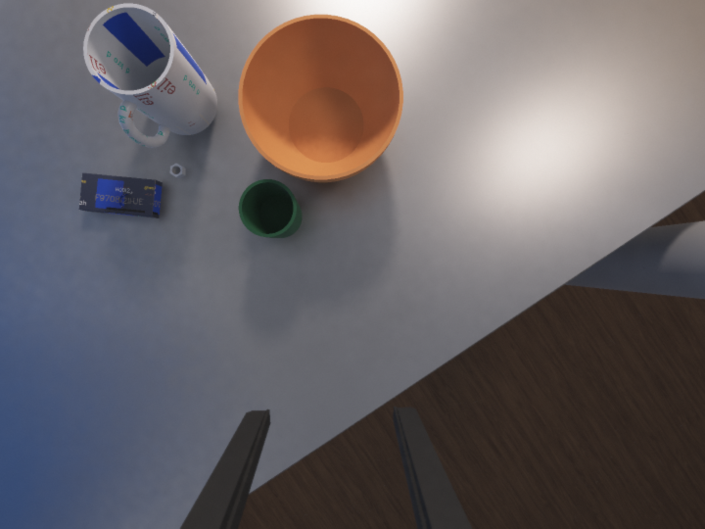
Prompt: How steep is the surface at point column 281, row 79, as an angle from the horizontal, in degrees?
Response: 54

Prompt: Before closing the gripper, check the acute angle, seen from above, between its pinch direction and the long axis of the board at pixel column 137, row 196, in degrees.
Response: 6

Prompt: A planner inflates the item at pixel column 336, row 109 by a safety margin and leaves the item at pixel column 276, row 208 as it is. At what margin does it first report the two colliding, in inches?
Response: 0.4

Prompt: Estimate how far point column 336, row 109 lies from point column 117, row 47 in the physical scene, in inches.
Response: 7.8

